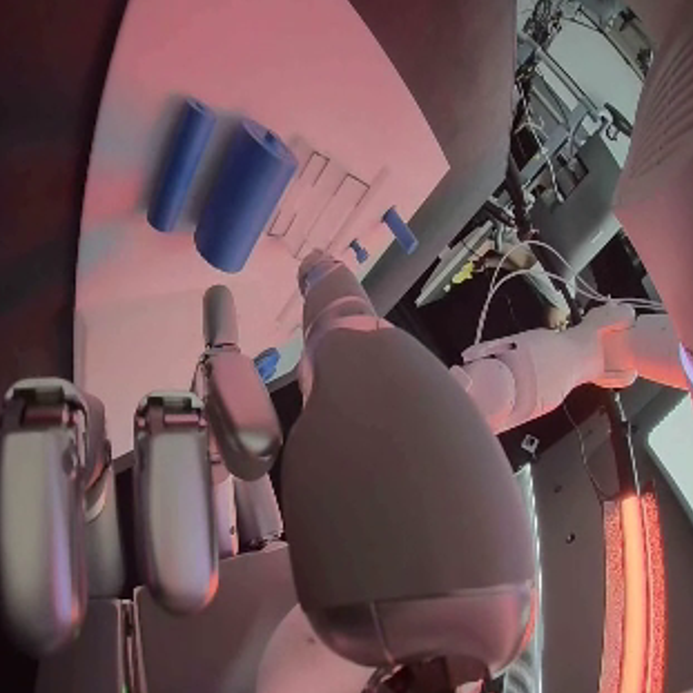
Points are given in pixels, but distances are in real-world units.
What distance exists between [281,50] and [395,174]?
17.9 centimetres

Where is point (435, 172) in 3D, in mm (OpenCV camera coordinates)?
(114, -169, 347)

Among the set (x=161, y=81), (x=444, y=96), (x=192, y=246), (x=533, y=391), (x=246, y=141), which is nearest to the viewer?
(x=161, y=81)

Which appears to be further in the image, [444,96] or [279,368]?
[279,368]

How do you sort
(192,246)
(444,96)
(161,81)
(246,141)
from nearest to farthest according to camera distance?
(161,81) < (246,141) < (192,246) < (444,96)

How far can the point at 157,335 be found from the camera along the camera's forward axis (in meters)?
0.186

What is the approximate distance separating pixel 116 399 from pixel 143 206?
0.484 ft

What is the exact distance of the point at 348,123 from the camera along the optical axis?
180mm

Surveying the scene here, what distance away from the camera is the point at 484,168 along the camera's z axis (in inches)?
19.40

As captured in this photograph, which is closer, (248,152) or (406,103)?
(248,152)

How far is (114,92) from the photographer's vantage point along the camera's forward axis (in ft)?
0.236

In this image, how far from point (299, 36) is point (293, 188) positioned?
0.072 meters

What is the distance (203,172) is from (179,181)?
29mm

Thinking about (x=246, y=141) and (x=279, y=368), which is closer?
(x=246, y=141)

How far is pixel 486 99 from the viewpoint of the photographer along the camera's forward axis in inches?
11.68

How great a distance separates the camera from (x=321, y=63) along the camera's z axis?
132 mm

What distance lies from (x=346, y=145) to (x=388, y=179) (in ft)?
0.271

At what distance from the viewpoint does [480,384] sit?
0.406m

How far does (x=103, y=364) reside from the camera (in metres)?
0.157

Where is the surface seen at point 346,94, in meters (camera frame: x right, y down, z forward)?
(0.005, -0.120, 0.159)

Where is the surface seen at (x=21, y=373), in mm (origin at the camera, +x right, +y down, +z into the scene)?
(-185, 9, 105)

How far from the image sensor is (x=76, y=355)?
0.133 metres

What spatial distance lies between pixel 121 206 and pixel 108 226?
0.034 feet
